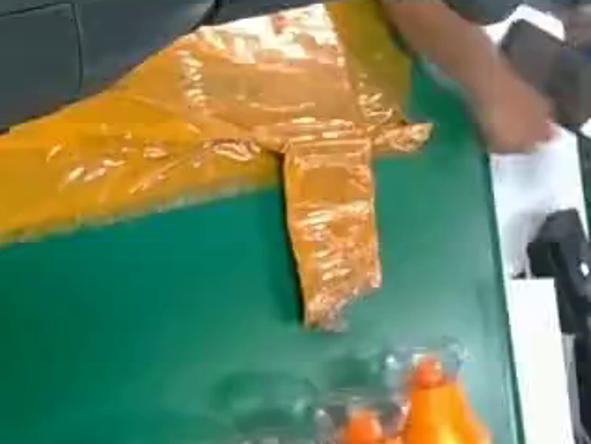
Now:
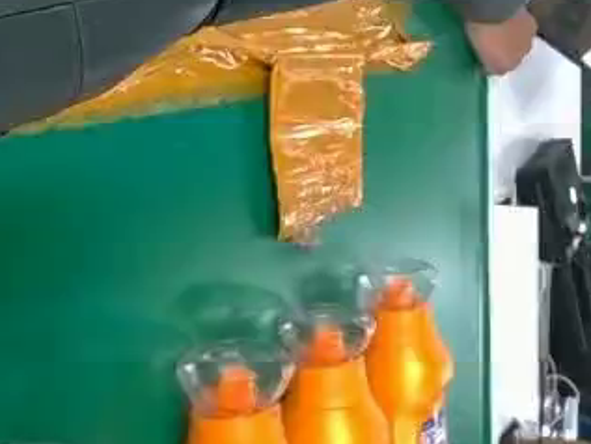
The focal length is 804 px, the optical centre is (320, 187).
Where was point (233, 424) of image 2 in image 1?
out of view
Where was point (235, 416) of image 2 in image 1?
out of view
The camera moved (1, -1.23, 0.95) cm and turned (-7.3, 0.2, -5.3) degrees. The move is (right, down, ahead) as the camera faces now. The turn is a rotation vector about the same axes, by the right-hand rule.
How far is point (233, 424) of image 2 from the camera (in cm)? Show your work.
In image 1: out of view, so can't triangulate
Estimated depth ≈ 41.2 cm
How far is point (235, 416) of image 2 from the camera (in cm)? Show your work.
In image 1: out of view, so can't triangulate
Estimated depth ≈ 41.3 cm
